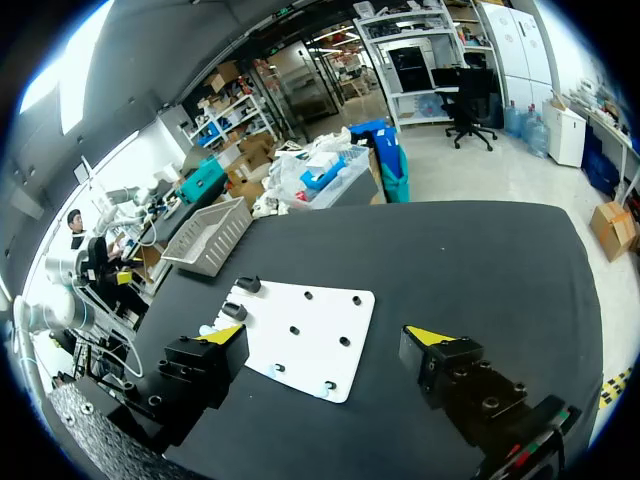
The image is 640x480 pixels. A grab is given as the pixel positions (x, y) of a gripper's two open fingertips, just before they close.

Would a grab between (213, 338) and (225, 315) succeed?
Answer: No

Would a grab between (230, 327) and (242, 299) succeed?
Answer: Yes

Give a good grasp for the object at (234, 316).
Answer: [[233, 325], [243, 302]]

